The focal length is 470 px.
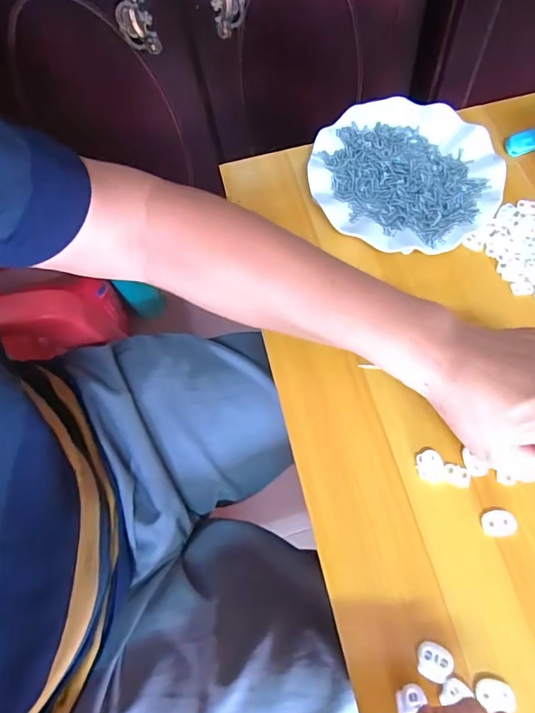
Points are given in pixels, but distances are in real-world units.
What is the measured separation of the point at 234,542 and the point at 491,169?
1.414 feet

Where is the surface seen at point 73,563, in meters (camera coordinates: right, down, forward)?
(-0.134, 0.141, 0.357)

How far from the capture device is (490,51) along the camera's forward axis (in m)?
0.678

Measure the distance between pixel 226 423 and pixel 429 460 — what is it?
0.199m

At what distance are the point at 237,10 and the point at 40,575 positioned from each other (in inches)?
24.51

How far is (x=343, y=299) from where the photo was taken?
0.312 meters

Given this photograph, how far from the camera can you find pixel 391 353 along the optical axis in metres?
0.309

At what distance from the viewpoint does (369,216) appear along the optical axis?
0.437 metres

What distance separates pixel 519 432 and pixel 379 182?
10.68 inches

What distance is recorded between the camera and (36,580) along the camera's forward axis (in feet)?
1.061

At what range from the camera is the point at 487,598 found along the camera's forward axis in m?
0.337

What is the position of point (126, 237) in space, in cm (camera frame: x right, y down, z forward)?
(-9.3, -8.0, 31.1)

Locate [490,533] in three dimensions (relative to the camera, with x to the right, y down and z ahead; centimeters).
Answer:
(16.0, 12.4, 34.7)

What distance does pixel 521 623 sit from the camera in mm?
330

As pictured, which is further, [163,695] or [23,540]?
[163,695]

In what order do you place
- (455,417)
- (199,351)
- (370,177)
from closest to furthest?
1. (455,417)
2. (370,177)
3. (199,351)

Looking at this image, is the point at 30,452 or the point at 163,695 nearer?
the point at 30,452

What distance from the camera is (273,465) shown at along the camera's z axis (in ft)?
1.665

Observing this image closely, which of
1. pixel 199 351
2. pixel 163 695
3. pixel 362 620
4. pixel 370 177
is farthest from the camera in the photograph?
pixel 199 351

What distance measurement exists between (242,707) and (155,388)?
26.8cm

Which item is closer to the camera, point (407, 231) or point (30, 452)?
point (30, 452)

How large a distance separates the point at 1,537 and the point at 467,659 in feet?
0.992

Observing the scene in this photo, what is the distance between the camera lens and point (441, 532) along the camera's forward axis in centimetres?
35.5
